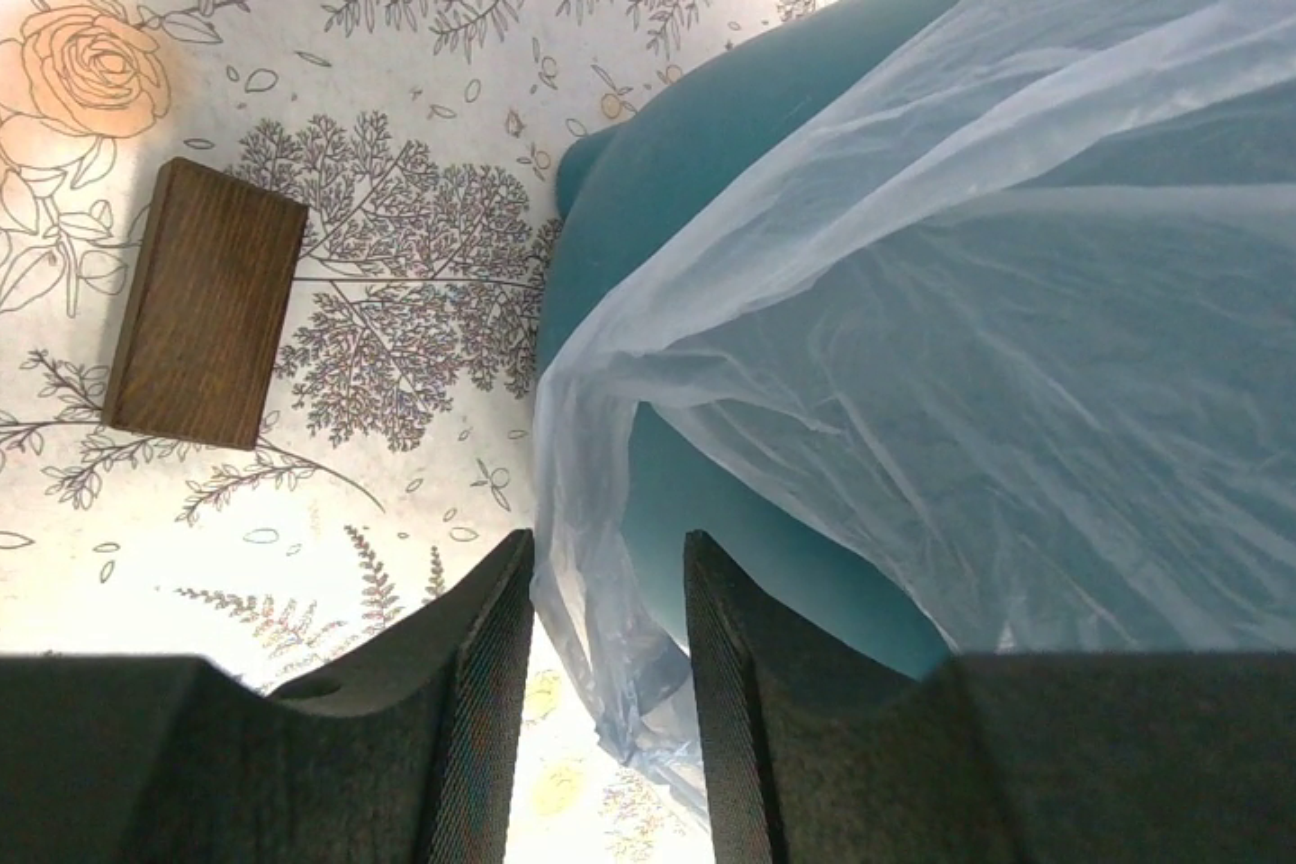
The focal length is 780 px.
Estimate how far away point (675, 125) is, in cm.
18.5
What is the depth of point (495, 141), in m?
0.23
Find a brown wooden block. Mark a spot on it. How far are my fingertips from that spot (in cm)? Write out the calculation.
Where the fingertips would meet: pixel (611, 538), depth ≈ 14.9 cm
Brown wooden block: pixel (209, 303), depth ≈ 17.0 cm
Forward = object depth - fingertip depth = 17.0 - 14.9 = 2.1 cm
Right of the fingertips ≈ -8.9 cm
Down from the fingertips ≈ -4.9 cm
Total distance = sqrt(forward^2 + right^2 + down^2) = sqrt(2.1^2 + (-8.9)^2 + (-4.9)^2) = 10.4 cm
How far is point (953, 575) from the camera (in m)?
0.13
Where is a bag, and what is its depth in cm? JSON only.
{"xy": [1026, 306], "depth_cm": 11.7}
